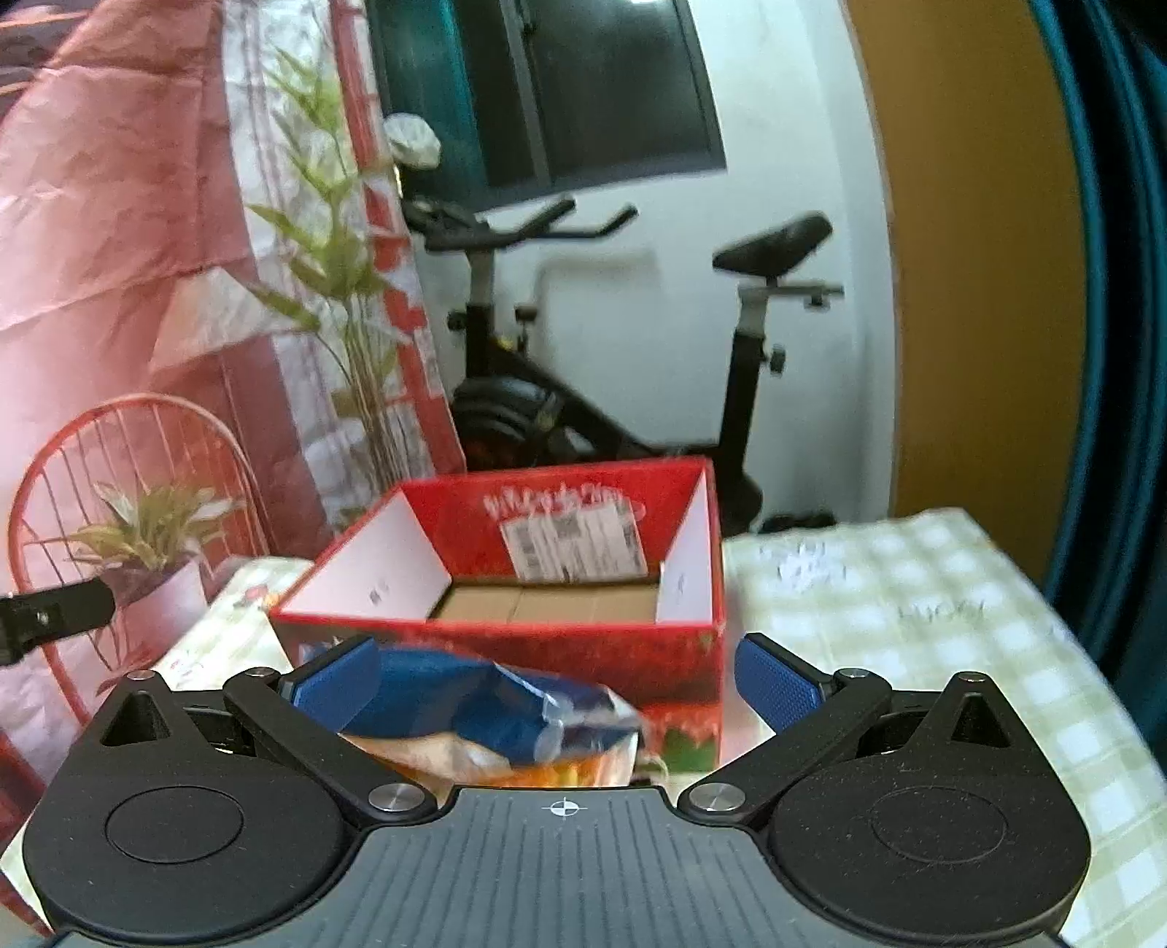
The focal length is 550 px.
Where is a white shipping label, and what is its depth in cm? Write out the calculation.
Pixel: (593, 541)
Edges: (511, 559), (638, 536)
Apparent size = sqrt((638 - 511)^2 + (559 - 536)^2) = 129 px
Physical size ≈ 12.8 cm
Distance from the camera = focal length * physical size / apparent size = 550 * 12.8 / 129 = 54.6 cm
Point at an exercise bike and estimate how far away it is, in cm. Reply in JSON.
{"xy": [516, 416], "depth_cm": 119.8}
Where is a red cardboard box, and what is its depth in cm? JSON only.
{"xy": [456, 564], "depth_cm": 55.8}
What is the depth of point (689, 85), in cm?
105.9
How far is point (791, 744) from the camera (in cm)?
6.6
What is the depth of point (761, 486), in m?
1.359
